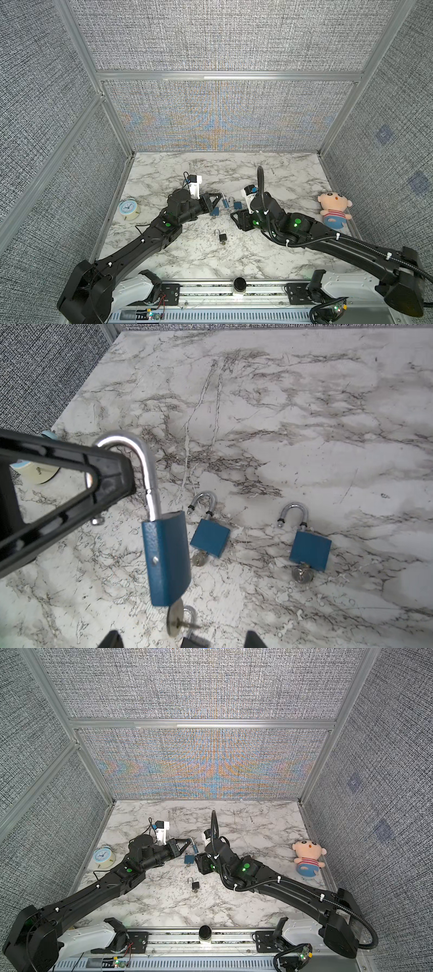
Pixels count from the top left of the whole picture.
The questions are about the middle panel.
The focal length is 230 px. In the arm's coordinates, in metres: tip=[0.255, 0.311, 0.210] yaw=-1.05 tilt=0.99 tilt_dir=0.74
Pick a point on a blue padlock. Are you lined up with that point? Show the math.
Blue padlock: at (167, 562)
Going straight down, the gripper lands at: (235, 642)
Error right in the image ≈ 0.000 m
Error up in the image ≈ 0.028 m
Image right, in the arm's axes = (cos(yaw), sin(yaw)) = (cos(-1.05), sin(-1.05)) = (0.498, -0.867)
Image up, in the arm's axes = (-sin(yaw), cos(yaw)) = (0.867, 0.498)
Move = error right × image right + error up × image up = 0.000 × (0.498, -0.867) + 0.028 × (0.867, 0.498) = (0.024, 0.014) m
Goal = tip + move = (0.255, 0.311) + (0.024, 0.014) = (0.279, 0.325) m
Length of the move = √(0.024² + 0.014²) = 0.028 m
Lined up (within 0.02 m)? 0.028 ≥ 0.02, so no
